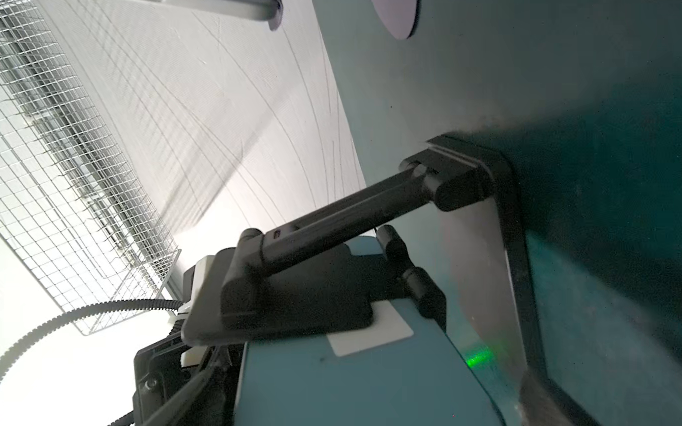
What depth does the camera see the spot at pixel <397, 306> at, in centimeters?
Depth: 13.8 centimeters.
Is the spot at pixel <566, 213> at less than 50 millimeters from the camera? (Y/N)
N.
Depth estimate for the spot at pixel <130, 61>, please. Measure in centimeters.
49.7 centimeters.
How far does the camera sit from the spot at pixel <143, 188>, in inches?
Looks like 22.2 inches.
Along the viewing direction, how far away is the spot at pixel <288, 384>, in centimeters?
10.4 centimeters from the camera.
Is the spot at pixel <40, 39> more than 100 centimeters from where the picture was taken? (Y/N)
N.
